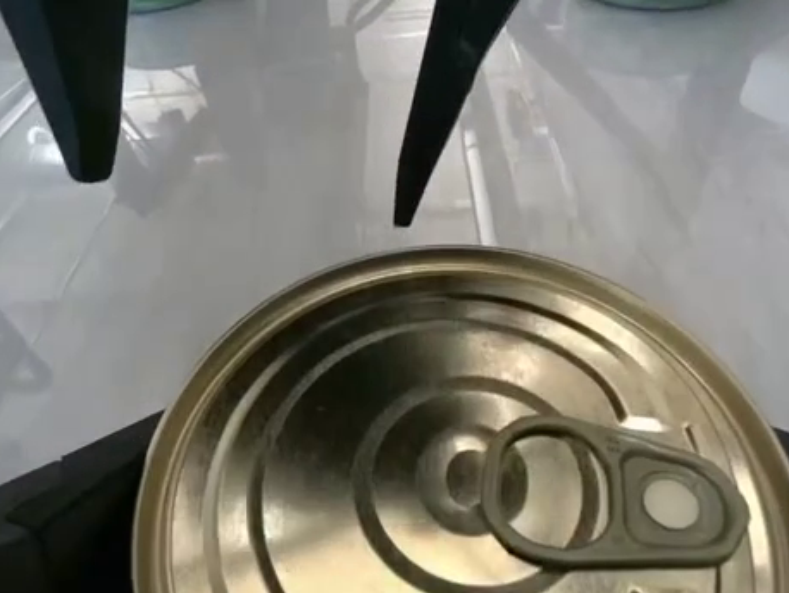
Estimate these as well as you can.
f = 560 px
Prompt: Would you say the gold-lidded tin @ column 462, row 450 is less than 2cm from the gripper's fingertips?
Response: No.

